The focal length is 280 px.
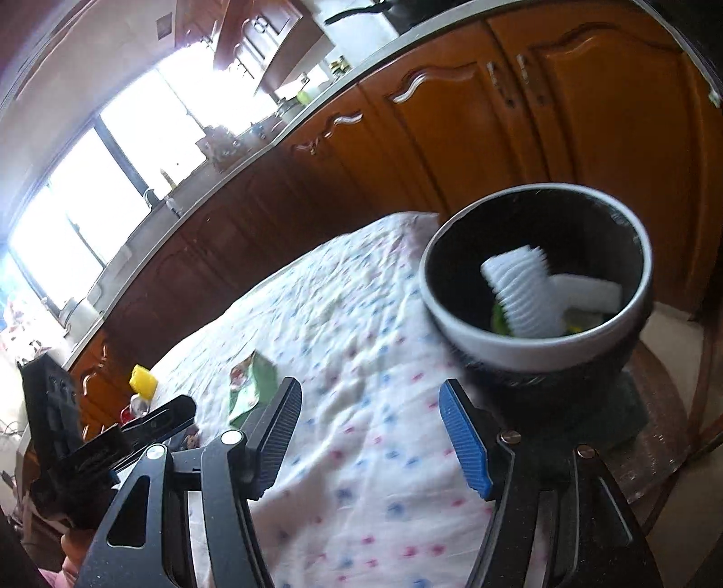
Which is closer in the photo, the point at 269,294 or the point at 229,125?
the point at 269,294

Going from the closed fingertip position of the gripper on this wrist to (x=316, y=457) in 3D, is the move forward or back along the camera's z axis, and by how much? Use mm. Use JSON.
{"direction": "forward", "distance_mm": 51}

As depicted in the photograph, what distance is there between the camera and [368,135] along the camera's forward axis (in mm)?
794

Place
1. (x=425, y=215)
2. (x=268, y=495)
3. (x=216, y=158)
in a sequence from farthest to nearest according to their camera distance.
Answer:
(x=216, y=158)
(x=425, y=215)
(x=268, y=495)

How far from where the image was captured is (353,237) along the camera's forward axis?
1.402 feet

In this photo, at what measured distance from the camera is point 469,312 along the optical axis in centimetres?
24.0

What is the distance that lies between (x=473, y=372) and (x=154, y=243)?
6.733 feet

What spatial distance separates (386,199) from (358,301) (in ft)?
2.852

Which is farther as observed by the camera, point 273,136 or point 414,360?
point 273,136

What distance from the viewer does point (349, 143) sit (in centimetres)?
89.8

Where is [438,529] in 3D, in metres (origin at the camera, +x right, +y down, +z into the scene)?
(0.038, 0.118, 0.112)

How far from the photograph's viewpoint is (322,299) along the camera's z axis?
35.0 centimetres

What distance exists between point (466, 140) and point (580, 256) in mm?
495

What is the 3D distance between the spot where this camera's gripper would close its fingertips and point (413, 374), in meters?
0.074

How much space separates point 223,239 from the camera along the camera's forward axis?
133.9cm

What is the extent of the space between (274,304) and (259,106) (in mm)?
2131

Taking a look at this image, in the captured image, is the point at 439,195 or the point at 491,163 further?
the point at 439,195

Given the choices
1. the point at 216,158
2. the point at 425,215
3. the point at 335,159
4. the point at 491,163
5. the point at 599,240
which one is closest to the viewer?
the point at 599,240

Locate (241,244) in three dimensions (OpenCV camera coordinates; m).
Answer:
(-0.696, -0.362, 1.404)

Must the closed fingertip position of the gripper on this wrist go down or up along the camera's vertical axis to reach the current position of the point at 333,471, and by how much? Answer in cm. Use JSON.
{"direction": "down", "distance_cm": 7.5}

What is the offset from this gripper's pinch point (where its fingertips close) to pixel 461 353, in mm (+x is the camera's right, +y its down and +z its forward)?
(66, -6, 59)

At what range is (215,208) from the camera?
4.144 feet

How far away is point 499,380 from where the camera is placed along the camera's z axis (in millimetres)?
167

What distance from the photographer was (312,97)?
3.594 feet

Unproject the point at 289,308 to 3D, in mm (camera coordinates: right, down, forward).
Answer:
(-108, -2, 378)

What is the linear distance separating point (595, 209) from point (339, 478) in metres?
0.312

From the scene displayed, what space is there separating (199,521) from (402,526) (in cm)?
22.8
